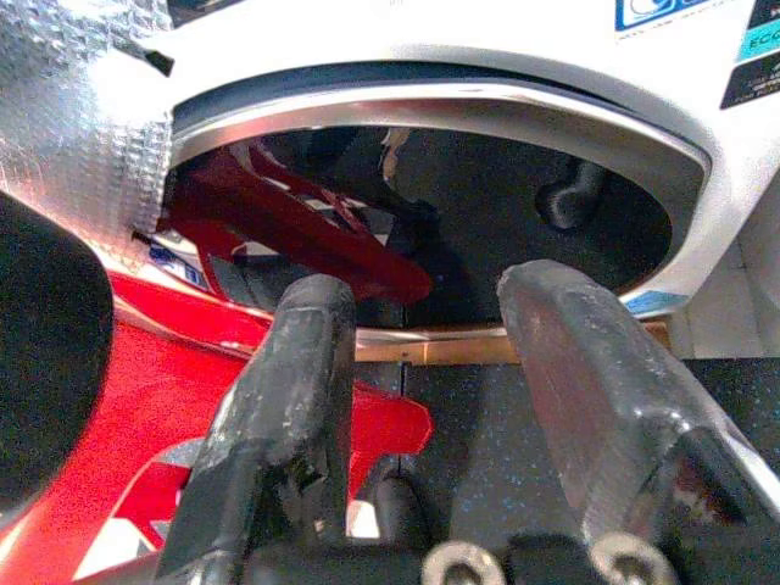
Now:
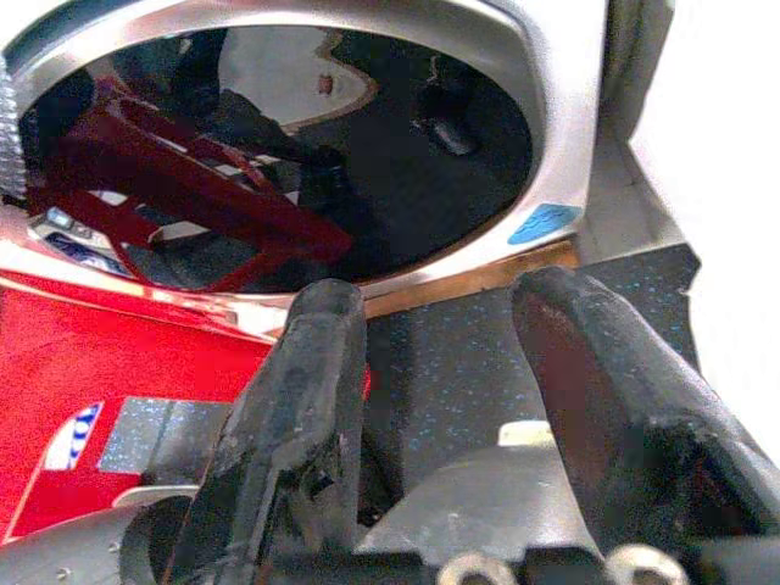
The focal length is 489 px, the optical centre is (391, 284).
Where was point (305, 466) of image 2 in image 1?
on the gripper
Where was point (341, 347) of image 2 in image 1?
on the gripper
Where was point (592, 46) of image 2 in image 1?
[763, 178]
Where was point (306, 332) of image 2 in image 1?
on the gripper
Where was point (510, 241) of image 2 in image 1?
hidden
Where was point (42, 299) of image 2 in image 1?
[148, 335]
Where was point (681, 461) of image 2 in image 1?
on the gripper
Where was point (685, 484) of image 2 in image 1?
on the gripper
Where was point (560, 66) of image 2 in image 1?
[719, 192]
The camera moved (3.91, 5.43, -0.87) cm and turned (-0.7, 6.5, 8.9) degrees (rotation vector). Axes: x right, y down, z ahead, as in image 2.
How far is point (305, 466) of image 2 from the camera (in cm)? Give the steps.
Same point in image 1: it moves with the camera, so can't triangulate
Estimated depth ≈ 5.7 cm
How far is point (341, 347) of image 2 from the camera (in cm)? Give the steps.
Same point in image 1: it moves with the camera, so can't triangulate
Estimated depth ≈ 6.9 cm
